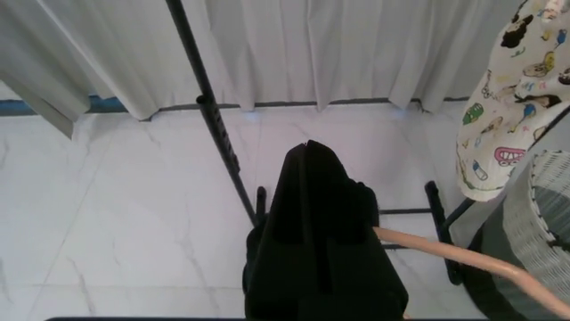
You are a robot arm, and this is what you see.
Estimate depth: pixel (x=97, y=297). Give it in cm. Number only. 110.7
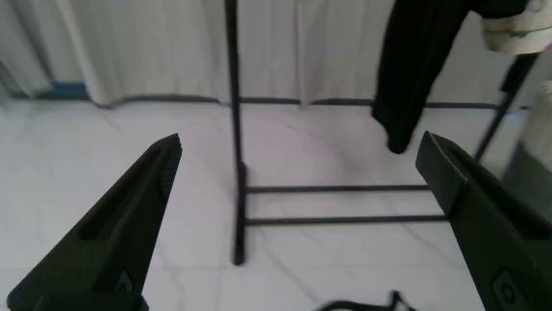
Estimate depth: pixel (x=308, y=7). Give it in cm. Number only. 136.2
